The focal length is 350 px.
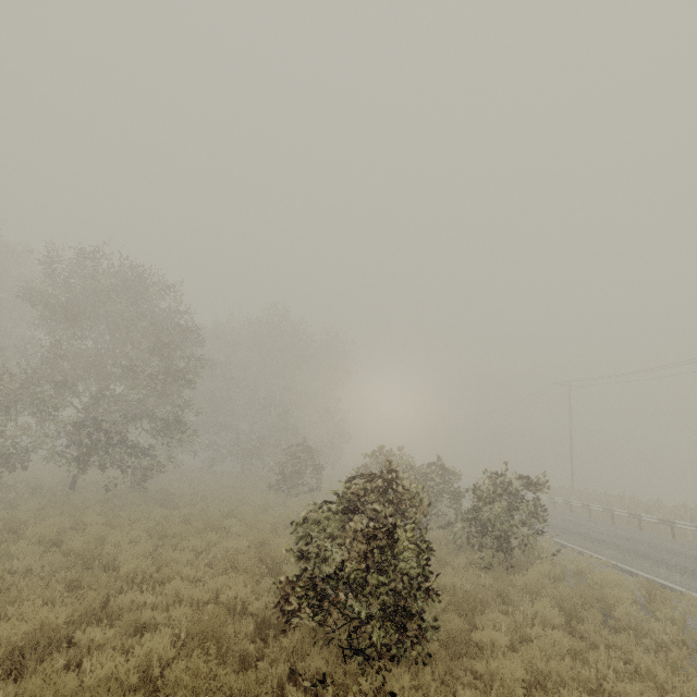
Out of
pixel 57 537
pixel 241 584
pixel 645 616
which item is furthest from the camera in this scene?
pixel 57 537

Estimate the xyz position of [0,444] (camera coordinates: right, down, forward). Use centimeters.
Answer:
(-1405, 389, 1407)

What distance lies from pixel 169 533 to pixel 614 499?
27234 mm

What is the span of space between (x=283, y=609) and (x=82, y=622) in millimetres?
3152

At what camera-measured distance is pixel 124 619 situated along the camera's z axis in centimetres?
536

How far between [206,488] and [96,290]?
503 inches

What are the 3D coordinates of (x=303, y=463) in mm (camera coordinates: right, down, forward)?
(-2977, 7567, 22953)

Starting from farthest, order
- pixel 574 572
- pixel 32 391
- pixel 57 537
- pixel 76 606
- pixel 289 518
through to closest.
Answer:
pixel 32 391 > pixel 289 518 > pixel 574 572 > pixel 57 537 > pixel 76 606

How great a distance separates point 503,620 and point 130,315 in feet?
63.7

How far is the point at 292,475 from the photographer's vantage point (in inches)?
969

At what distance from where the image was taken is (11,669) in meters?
4.72

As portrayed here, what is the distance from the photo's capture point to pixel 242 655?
5.14 meters

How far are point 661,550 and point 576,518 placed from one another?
8148mm

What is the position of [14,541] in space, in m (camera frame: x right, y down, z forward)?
(-8.75, 5.07, 9.13)

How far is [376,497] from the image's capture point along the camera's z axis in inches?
265

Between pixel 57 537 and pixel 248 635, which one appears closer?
pixel 248 635

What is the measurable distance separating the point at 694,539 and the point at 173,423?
28.0m

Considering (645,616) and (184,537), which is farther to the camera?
(184,537)

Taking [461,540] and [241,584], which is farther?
[461,540]

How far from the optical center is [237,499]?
61.5 feet

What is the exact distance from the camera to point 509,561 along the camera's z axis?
31.2ft

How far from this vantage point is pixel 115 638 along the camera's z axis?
503 centimetres

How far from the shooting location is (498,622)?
6754 millimetres
